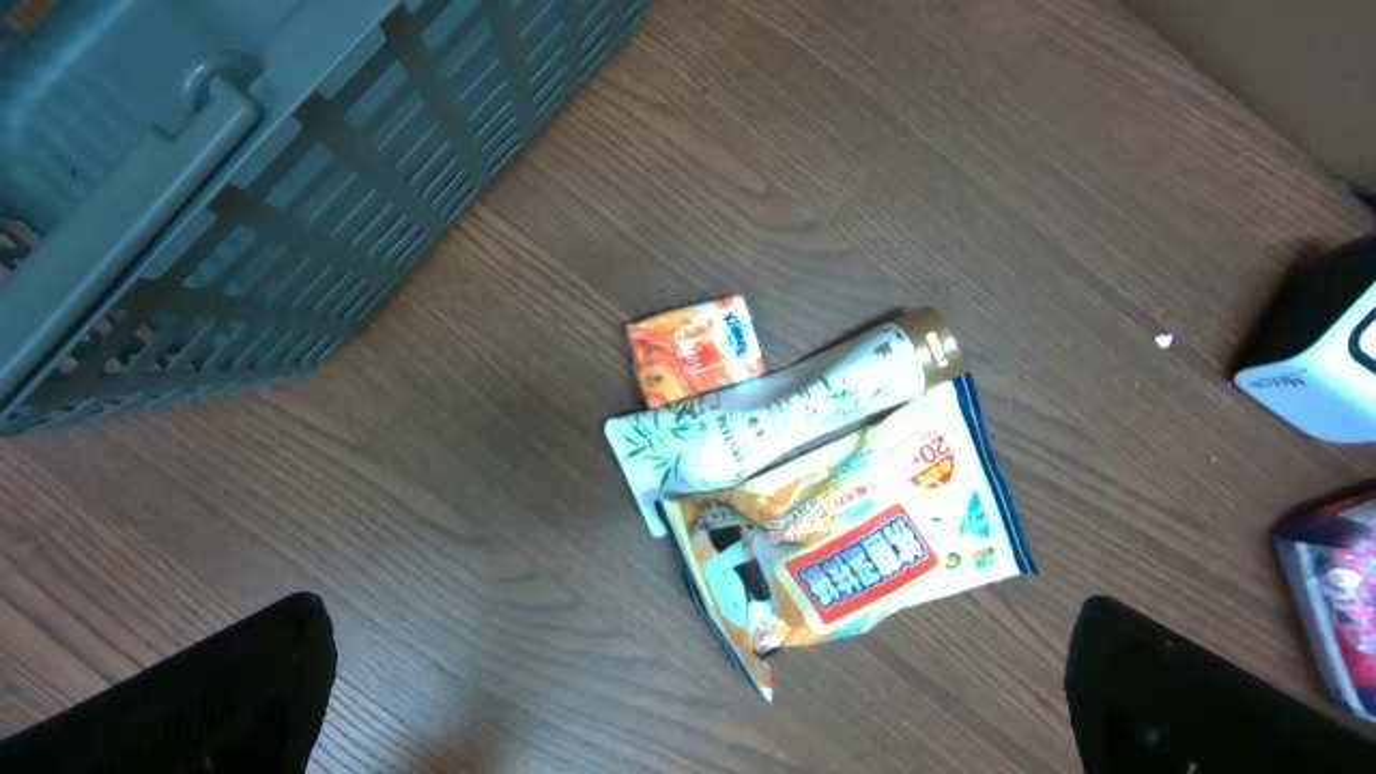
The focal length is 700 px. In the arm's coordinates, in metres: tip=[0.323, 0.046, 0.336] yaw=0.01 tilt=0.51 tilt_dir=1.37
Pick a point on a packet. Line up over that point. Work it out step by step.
Packet: at (871, 527)
Going straight down, the gripper lands at: (626, 465)
Error right in the image ≈ 0.146 m
Error up in the image ≈ -0.035 m
Image right, in the arm's axes = (cos(yaw), sin(yaw)) = (cos(0.01), sin(0.01)) = (1.000, 0.010)
Image up, in the arm's axes = (-sin(yaw), cos(yaw)) = (-0.010, 1.000)
Move = error right * image right + error up * image up = 0.146 * (1.000, 0.010) + (-0.035) * (-0.010, 1.000) = (0.146, -0.034) m
Target = tip + move = (0.323, 0.046) + (0.146, -0.034) = (0.469, 0.012) m
Length of the move = sqrt(0.146^2 + (-0.034)^2) = 0.150 m
Lined up already (within 0.02 m)? 0.150 >= 0.02, so no
